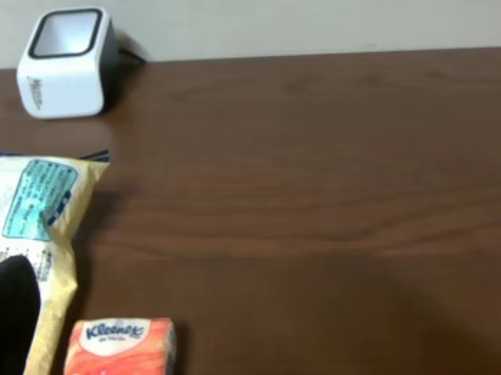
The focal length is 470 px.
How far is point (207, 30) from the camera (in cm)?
59.9
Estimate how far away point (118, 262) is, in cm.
32.3
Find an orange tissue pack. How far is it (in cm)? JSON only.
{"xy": [119, 348], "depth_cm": 22.7}
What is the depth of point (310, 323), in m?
0.271
